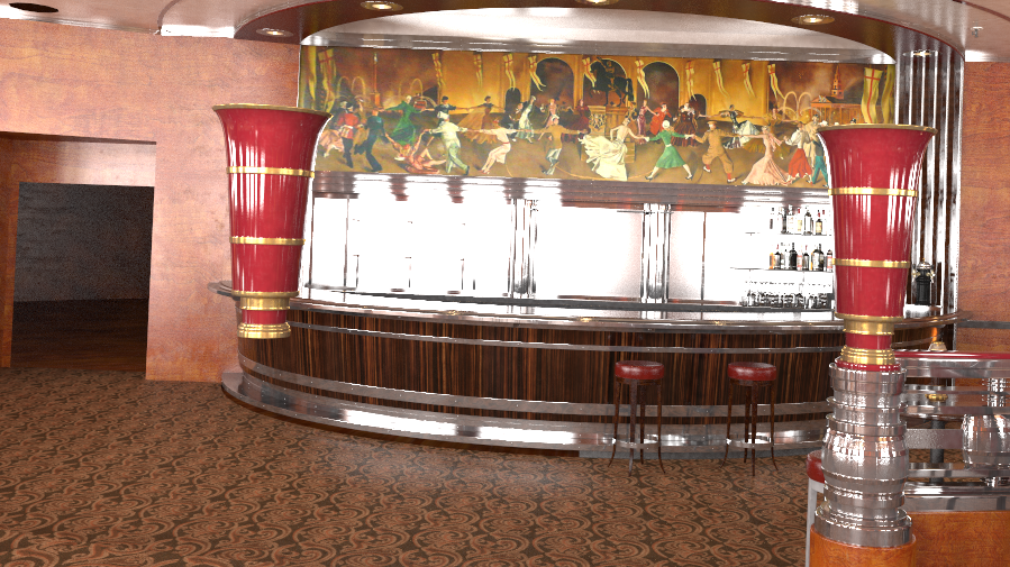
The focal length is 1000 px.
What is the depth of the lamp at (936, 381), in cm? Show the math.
Edge pixels: (942, 340), (932, 403)
Physical size ≈ 29.4 cm
Apparent size = √((942 − 932)² + (403 − 340)²) = 64 px
Distance = focal length × physical size ÷ apparent size = 1000 × 29.4 ÷ 64 = 459.4 cm
